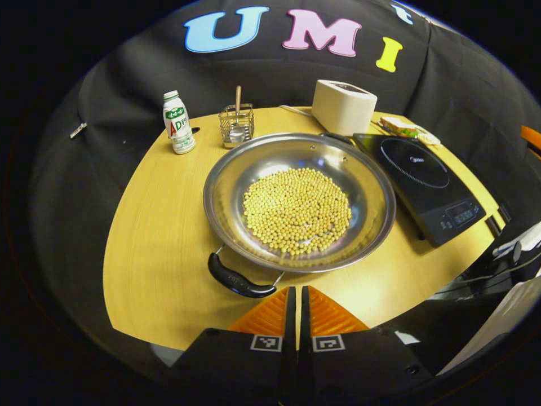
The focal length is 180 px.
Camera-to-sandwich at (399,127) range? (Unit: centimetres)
44.9 centimeters
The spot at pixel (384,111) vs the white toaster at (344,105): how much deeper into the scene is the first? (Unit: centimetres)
40.1 centimeters
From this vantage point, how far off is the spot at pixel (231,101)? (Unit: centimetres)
65.5 centimeters
